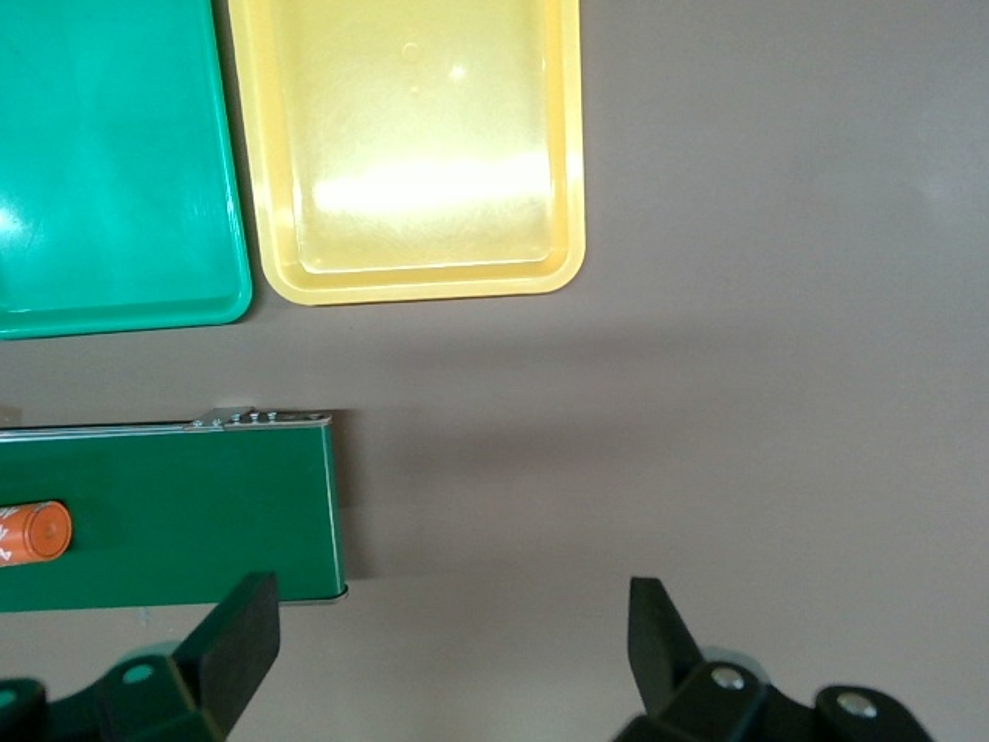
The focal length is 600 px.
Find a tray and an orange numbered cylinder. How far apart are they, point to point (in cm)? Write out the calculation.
Tray: pixel (413, 124), depth: about 49.2 cm
Orange numbered cylinder: pixel (36, 529), depth: about 45.7 cm
Gap across the image: about 43.4 cm
Depth gap = 49.2 - 45.7 = 3.5 cm
Straight-line distance = sqrt(gap across the image^2 + depth gap^2) = sqrt(43.4^2 + 3.5^2) = 43.5 cm
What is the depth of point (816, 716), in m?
0.10
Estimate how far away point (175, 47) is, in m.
0.48
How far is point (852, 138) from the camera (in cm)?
50.0
